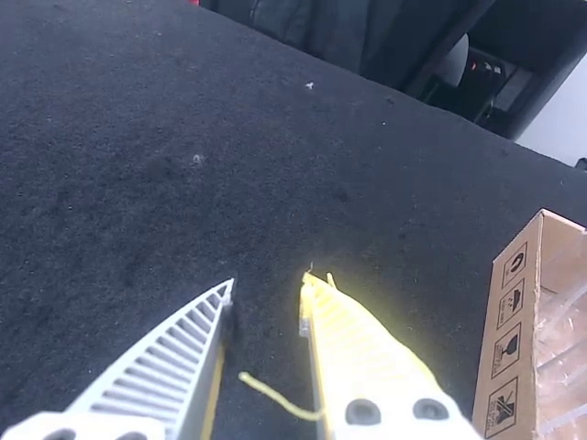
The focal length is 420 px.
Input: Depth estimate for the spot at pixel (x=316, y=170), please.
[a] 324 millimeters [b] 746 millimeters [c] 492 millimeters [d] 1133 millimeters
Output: [a]
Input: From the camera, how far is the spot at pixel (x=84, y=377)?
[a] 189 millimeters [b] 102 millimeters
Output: [a]
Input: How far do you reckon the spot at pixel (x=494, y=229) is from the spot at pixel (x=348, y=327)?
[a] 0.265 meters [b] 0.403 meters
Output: [a]
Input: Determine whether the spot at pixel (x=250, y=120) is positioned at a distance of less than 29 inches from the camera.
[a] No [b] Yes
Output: [b]
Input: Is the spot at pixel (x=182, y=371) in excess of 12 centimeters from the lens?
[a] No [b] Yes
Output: [a]
